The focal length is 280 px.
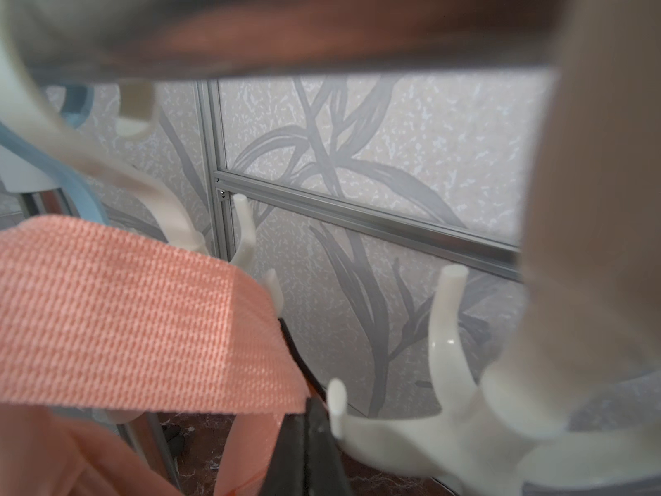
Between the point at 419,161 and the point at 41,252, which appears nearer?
the point at 41,252

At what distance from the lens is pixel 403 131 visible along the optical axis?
0.366 metres

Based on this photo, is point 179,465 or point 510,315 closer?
point 510,315

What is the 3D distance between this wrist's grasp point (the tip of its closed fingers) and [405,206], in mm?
338

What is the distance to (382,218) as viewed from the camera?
375 mm

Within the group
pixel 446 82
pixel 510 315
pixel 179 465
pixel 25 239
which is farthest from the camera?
pixel 179 465

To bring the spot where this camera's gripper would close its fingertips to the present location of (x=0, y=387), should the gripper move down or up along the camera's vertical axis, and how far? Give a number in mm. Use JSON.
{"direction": "up", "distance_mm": 26}

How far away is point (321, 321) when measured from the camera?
562 mm

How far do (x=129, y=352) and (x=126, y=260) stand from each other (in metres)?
0.020

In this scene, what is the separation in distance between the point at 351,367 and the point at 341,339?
0.193 ft

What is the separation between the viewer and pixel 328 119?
410 mm

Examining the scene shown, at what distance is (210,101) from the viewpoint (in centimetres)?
49.1

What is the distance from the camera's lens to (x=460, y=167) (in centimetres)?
34.8

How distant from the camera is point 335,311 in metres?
0.534

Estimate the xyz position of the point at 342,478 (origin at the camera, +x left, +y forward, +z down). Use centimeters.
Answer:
(-0.2, 6.2, 4.7)

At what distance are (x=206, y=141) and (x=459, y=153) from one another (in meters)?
0.430

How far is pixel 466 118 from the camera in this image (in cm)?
32.8

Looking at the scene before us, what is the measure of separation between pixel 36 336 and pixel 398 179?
1.260ft

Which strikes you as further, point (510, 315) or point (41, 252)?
point (510, 315)

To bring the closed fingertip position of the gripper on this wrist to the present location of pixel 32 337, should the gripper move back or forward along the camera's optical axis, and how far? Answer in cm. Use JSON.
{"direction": "back", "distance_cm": 4.4}

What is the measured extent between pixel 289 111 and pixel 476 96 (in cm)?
25.7

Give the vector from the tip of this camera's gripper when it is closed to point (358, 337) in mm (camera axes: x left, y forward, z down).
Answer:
(-59, 429, 104)

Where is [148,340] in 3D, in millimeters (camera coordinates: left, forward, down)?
(42, 60, 20)

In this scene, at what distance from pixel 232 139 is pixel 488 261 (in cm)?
45.8

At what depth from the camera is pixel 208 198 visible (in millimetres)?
560

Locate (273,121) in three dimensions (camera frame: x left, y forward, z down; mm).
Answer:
(98, 460, -197)

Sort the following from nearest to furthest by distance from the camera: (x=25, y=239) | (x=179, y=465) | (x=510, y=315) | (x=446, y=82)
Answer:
(x=25, y=239), (x=446, y=82), (x=510, y=315), (x=179, y=465)
